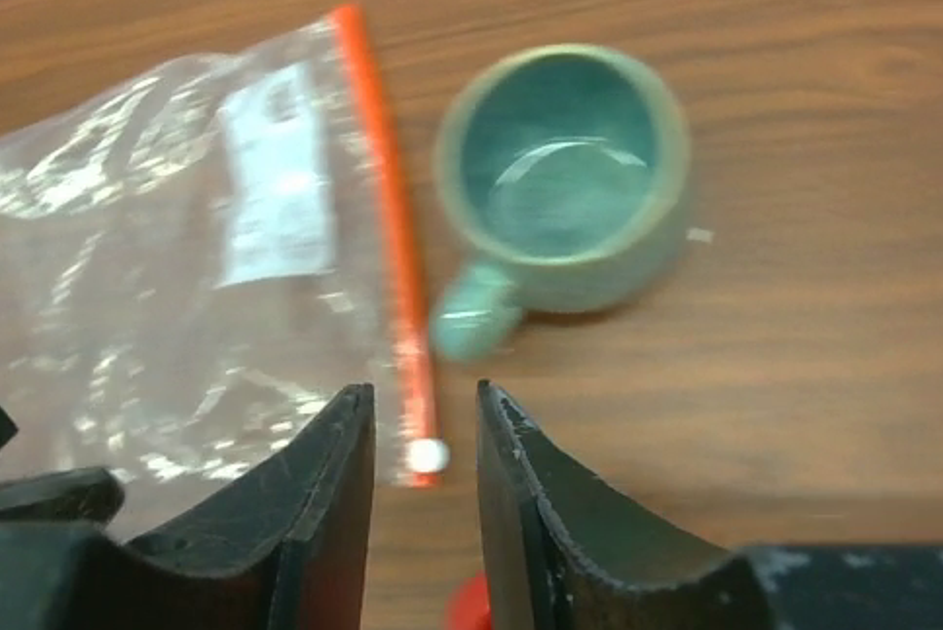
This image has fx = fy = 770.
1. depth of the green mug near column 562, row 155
Around 373 millimeters
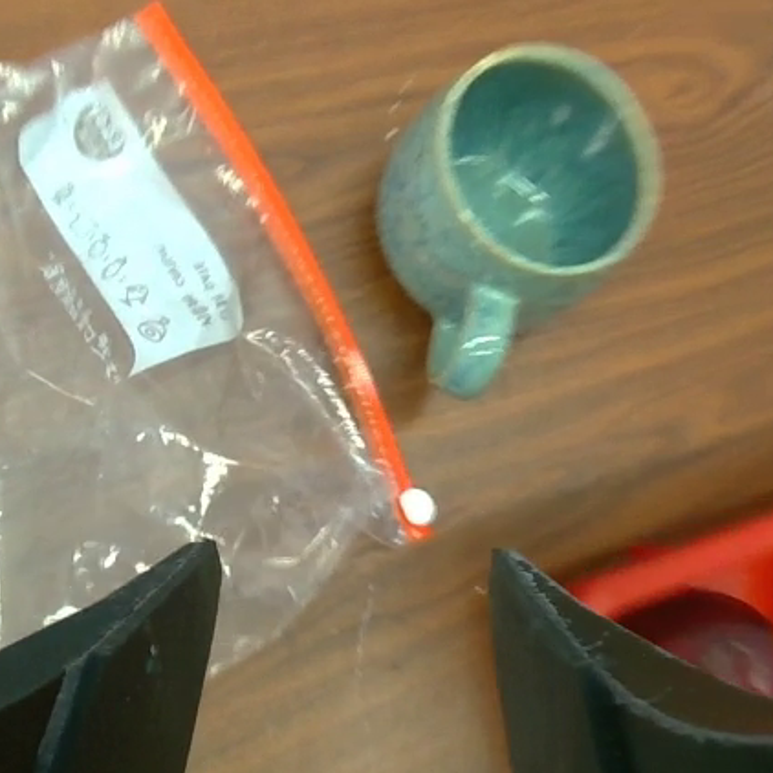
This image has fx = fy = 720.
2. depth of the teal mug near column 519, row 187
Around 352 millimeters
